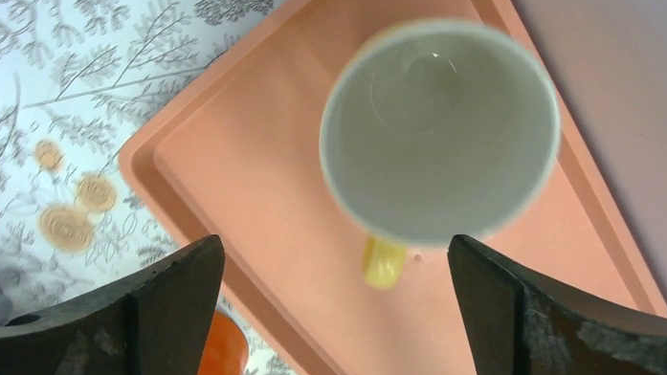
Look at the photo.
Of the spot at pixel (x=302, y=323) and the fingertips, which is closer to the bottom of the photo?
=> the spot at pixel (x=302, y=323)
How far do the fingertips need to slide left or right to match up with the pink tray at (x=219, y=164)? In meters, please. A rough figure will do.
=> 0.07 m to the left
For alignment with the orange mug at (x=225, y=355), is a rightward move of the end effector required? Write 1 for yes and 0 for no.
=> 0
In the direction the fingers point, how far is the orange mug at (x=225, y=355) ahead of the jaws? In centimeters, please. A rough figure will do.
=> about 2 cm
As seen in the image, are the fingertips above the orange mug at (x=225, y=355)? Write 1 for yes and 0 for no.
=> 1
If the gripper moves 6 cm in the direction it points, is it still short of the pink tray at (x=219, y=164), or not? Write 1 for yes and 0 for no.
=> 1
